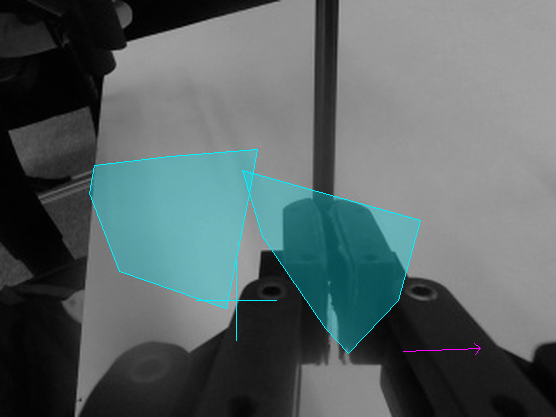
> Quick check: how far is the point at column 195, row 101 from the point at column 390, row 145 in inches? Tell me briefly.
It's about 7.2 inches.
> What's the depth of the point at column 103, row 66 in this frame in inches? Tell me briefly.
Approximately 10.3 inches.
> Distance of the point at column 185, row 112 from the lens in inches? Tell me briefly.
Its depth is about 13.4 inches.
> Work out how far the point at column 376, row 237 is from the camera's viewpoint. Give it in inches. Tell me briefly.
Looks like 3.2 inches.
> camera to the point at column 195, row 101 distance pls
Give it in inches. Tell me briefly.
Somewhere near 13.7 inches.
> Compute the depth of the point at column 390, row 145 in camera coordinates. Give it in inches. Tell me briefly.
Approximately 10.6 inches.
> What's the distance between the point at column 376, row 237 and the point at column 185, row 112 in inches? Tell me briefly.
Straight line: 11.6 inches.
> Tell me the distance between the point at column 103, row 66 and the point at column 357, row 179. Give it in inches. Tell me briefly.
My estimate is 7.5 inches.
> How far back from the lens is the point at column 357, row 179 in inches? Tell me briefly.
That's 10.0 inches.
